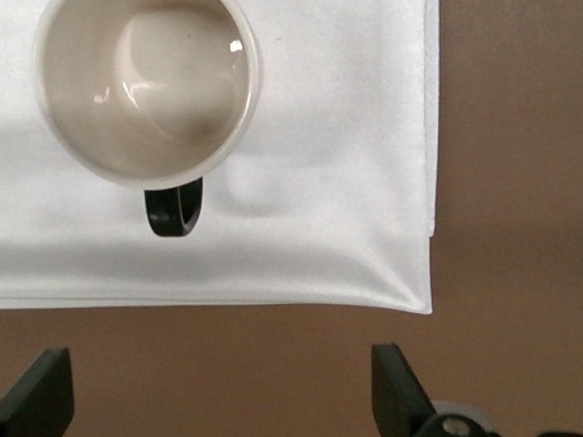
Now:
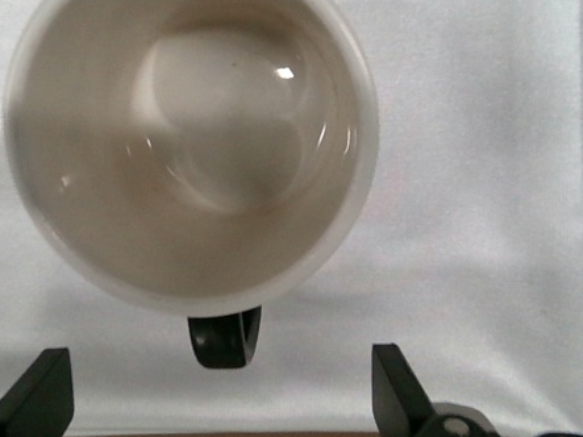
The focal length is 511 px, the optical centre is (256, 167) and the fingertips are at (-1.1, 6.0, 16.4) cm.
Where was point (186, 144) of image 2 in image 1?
[153, 92]
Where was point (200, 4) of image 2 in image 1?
out of view
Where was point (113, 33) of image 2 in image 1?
[102, 13]
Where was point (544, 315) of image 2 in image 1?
[398, 220]
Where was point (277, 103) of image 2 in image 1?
[218, 64]
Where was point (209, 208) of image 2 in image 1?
[167, 138]
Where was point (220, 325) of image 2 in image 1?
[167, 206]
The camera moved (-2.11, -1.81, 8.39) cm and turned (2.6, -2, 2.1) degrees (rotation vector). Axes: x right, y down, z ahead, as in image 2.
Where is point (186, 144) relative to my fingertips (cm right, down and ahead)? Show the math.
In image 1: (153, 92)
Lens distortion: small
With the camera's turn undone = (153, 92) rotated by (-2.6, 2, -2.1) degrees = (170, 119)
Shift in y = 119 − 144 = -25 px
Pixels from centre = 119 − 167 = -48 px
Depth = (focal length × move down − pixels from centre × move ahead) / shift = (511 × (-1.81) − (-48) × 8.39) / (-25) = (-924.91 − (-402.72)) / (-25) = -522.19 / (-25) = 20.9 cm
Right of the camera = (x − centre x) × depth / focal length = (186 − 256) × 20.9 / 511 = -2.9 cm
Down from the camera = (y − centre y) × depth / focal length = (144 − 167) × 20.9 / 511 = -0.9 cm
Offset = (right, down, depth) − fingertips = (-2.9, -0.9, 20.9) − (-1.1, 6.0, 16.4) = (-1.8, -6.9, 4.5) cm
Between the fingers? no
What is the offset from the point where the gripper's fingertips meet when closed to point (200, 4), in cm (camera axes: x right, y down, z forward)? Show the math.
In image 1: out of view, so can't triangulate
Estimated depth ≈ 18.0 cm
Right of the camera = (x − centre x) × depth / focal length = (200 − 256) × 18.0 / 511 = -2.0 cm
Down from the camera = (y − centre y) × depth / focal length = (4 − 167) × 18.0 / 511 = -5.7 cm
Offset = (right, down, depth) − fingertips = (-2.0, -5.7, 18.0) − (-1.1, 6.0, 16.4) = (-0.9, -11.7, 1.6) cm
Between the fingers? no
